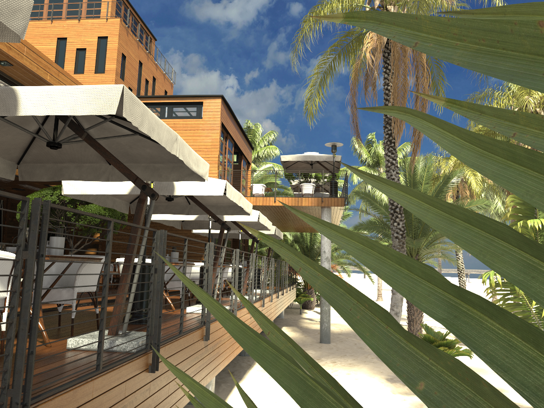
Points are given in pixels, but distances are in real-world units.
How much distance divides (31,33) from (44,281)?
93.4 ft

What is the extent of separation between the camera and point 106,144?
521 centimetres

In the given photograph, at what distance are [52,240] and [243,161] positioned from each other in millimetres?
19325

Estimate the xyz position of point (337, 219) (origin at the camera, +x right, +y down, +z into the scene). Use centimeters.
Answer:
(291, 110, 2107)

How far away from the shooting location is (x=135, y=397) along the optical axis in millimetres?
3529

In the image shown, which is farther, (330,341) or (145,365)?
(330,341)

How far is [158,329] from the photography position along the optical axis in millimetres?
3839

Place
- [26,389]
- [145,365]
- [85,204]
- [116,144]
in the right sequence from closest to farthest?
[26,389] < [145,365] < [116,144] < [85,204]

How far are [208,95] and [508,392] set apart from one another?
13280 mm

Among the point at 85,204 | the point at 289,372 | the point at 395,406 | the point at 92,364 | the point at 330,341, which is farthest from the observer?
the point at 330,341

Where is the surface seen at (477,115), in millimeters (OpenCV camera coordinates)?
(80, -31, 182)

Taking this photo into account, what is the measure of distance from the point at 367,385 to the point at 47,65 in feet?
28.7

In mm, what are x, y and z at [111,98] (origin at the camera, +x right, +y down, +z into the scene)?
(-1065, -643, 3122)

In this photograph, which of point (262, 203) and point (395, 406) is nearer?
point (395, 406)

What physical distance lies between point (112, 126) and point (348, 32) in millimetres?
12333

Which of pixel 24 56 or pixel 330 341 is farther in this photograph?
pixel 330 341

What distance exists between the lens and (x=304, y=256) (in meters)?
0.22

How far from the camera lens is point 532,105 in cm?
1258

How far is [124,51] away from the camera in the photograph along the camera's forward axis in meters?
28.5

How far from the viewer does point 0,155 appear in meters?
5.38

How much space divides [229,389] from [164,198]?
4.06 m

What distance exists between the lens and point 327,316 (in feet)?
54.8

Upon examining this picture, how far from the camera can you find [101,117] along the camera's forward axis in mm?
4722
